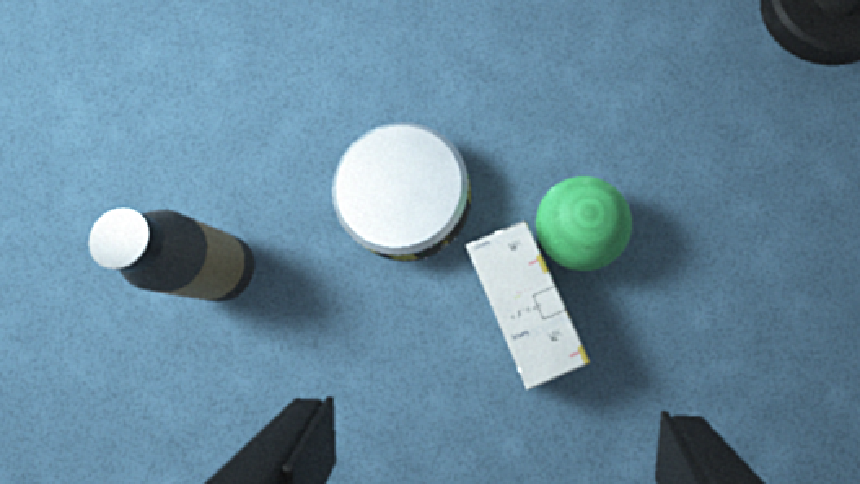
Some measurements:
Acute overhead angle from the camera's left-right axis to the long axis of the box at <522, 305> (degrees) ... 68
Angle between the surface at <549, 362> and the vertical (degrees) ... 90
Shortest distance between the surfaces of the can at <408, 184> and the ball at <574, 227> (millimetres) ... 44
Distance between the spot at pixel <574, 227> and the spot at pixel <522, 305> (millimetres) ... 52
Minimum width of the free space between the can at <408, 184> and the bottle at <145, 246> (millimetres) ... 67
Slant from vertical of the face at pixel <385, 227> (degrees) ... 90
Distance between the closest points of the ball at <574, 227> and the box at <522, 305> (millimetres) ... 5
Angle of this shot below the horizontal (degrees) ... 76
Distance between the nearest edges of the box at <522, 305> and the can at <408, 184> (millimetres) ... 16
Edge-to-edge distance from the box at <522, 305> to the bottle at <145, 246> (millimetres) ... 145
